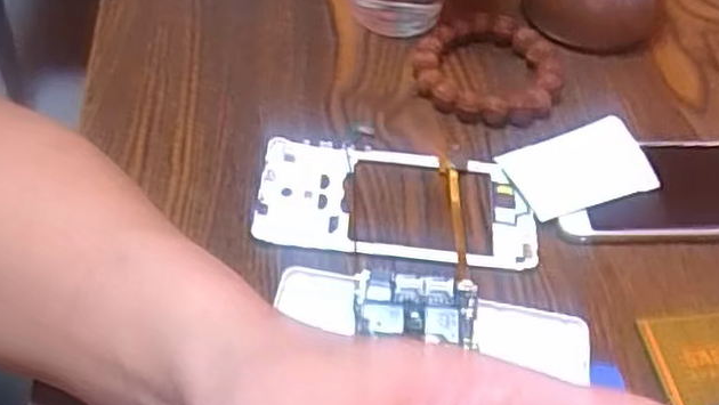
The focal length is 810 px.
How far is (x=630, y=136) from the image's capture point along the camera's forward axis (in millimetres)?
448

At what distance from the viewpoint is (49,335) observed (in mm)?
288

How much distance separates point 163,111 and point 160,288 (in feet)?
0.723

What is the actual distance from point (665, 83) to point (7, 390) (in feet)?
1.714

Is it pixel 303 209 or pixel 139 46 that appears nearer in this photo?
pixel 303 209

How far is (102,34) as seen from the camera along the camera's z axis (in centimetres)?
49.0

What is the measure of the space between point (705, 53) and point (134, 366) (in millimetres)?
437

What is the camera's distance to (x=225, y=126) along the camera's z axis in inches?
17.74

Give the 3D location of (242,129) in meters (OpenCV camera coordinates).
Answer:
(-0.065, -0.041, 0.449)

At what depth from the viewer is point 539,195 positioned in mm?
427

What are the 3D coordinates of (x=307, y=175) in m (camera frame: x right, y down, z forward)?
(-0.028, -0.015, 0.428)

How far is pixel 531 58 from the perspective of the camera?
49.8 centimetres

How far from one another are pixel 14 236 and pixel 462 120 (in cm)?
26.0

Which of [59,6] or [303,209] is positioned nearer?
[303,209]

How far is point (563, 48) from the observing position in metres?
0.515

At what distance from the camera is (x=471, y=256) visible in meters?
0.398

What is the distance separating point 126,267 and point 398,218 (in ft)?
0.575

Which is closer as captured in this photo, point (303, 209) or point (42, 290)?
point (42, 290)

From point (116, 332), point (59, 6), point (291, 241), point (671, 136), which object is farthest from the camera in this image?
point (59, 6)

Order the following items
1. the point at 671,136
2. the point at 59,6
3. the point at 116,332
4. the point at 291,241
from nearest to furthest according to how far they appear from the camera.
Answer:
the point at 116,332 < the point at 291,241 < the point at 671,136 < the point at 59,6

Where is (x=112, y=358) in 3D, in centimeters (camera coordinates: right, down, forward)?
(-8.1, 5.1, 26.1)

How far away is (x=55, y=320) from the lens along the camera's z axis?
0.285m

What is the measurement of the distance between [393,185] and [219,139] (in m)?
0.099
